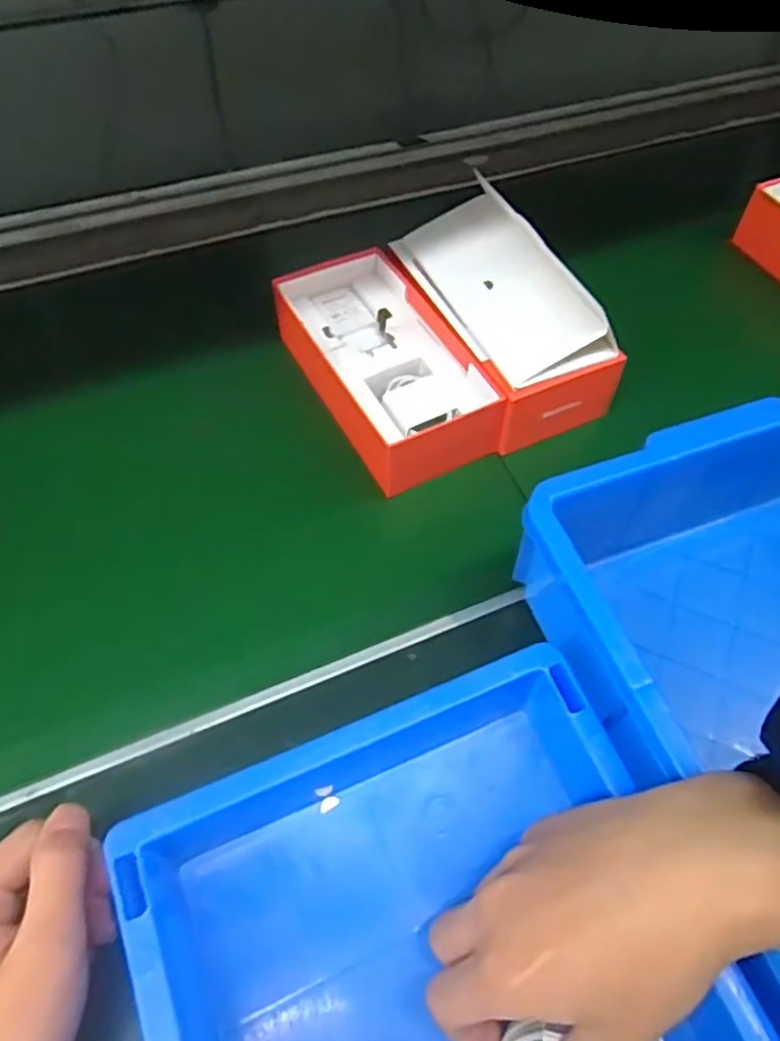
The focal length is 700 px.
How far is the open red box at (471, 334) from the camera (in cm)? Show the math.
Edges: (325, 406), (574, 273)
Actual span ~ 19.9 cm
Apparent span = sqrt((574 - 325)**2 + (406 - 273)**2) = 282 px
Distance from the camera = focal length * actual span / apparent span = 700 * 19.9 / 282 = 49.4 cm
